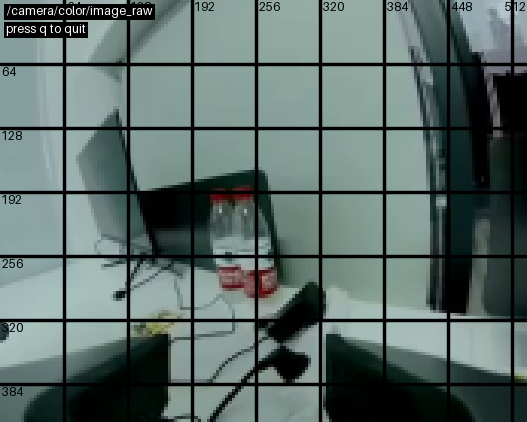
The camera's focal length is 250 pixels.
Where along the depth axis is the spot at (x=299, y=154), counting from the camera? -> 62.1cm
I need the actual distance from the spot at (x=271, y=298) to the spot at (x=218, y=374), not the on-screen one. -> 16.3cm
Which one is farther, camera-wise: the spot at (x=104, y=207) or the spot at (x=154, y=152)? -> The spot at (x=154, y=152)
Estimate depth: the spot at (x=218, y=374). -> 29.0cm
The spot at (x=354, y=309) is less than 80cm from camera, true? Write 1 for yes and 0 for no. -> 1
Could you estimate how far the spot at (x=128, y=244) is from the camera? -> 68.5cm
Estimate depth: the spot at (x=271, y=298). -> 42.5cm
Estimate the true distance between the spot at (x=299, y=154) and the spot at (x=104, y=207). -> 65.9cm
